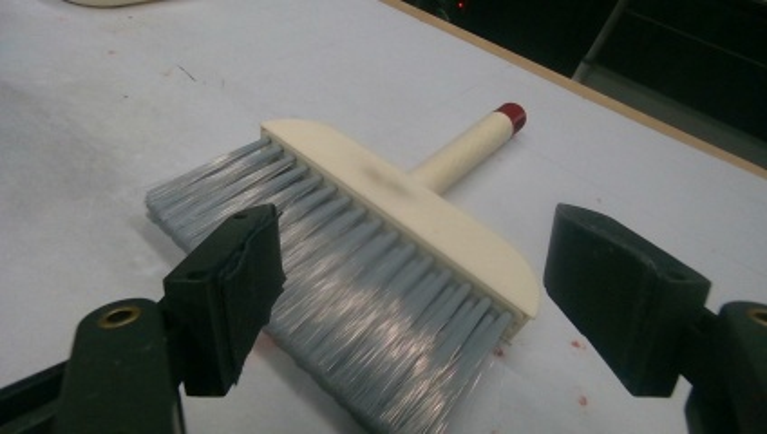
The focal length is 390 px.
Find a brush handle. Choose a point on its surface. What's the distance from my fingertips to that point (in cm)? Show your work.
Where the fingertips would meet: pixel (414, 239), depth ≈ 11.2 cm
Brush handle: pixel (456, 158), depth ≈ 23.1 cm
Forward = object depth − fingertip depth = 23.1 − 11.2 = 11.9 cm
Right of the fingertips ≈ 3.5 cm
Down from the fingertips ≈ -4.1 cm
Distance = √(forward² + right² + down²) = √(11.9² + 3.5² + (-4.1)²) = 13.1 cm
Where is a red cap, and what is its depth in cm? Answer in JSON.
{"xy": [509, 109], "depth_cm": 27.9}
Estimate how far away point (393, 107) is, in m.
0.294
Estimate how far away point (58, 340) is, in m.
0.133
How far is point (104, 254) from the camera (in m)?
0.159
